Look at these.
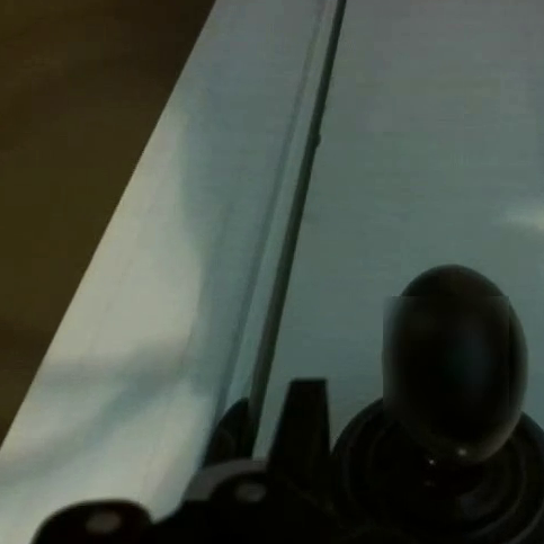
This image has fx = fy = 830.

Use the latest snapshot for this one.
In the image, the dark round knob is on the right.
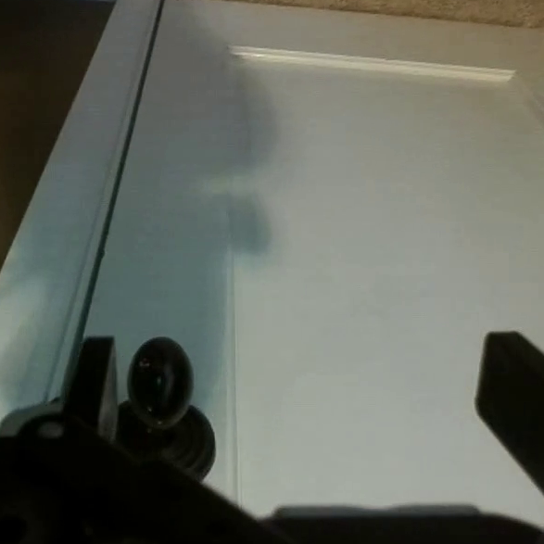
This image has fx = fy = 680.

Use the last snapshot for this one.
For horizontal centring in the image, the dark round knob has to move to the right.
